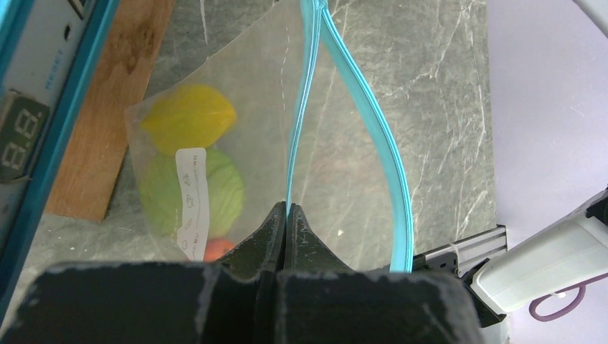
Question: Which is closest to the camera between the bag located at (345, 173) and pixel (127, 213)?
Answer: pixel (127, 213)

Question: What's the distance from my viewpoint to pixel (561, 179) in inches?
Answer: 23.1 inches

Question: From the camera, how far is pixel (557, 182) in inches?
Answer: 23.3 inches

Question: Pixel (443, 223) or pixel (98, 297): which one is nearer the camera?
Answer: pixel (98, 297)

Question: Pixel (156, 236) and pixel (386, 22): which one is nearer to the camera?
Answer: pixel (156, 236)

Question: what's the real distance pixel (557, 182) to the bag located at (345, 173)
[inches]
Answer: 17.6 inches

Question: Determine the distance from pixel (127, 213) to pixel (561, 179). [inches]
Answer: 28.7 inches

